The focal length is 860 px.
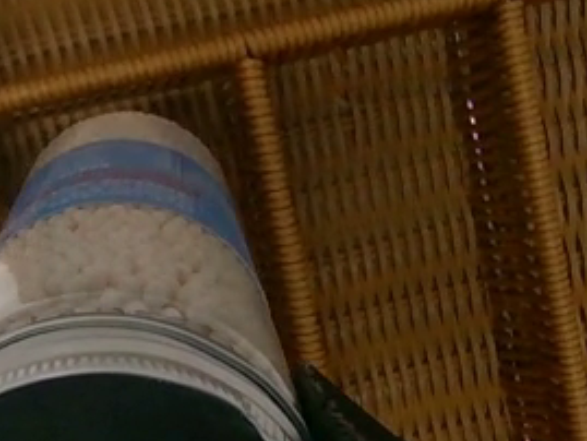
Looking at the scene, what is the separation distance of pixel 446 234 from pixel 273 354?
225 mm

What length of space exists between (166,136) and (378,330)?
0.149 metres

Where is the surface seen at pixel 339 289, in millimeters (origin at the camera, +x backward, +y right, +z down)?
(-327, 16, 26)

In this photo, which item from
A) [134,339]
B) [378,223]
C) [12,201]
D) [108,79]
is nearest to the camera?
[134,339]

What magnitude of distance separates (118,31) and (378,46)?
3.69 inches

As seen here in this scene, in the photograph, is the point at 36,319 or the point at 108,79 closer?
the point at 36,319

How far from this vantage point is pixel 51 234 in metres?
0.135

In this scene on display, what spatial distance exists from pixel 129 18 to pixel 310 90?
0.070 metres

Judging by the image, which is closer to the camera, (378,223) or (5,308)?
(5,308)

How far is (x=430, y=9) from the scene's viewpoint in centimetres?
27.2

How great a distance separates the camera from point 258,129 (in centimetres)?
26.4

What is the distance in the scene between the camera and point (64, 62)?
29.6cm

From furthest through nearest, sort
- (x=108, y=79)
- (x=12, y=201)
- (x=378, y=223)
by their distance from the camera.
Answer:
(x=378, y=223) > (x=12, y=201) > (x=108, y=79)

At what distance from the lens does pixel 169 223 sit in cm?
14.1

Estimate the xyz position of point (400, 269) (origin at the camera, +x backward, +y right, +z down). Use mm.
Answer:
(-333, 39, 19)

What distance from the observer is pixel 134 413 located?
0.095 m

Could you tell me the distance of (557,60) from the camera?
342 mm

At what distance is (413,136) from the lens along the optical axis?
13.05 inches

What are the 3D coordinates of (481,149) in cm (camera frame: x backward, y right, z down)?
(-32.1, 6.5, -2.5)

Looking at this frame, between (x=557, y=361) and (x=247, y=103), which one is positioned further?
(x=557, y=361)

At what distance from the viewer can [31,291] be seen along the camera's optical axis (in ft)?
0.375
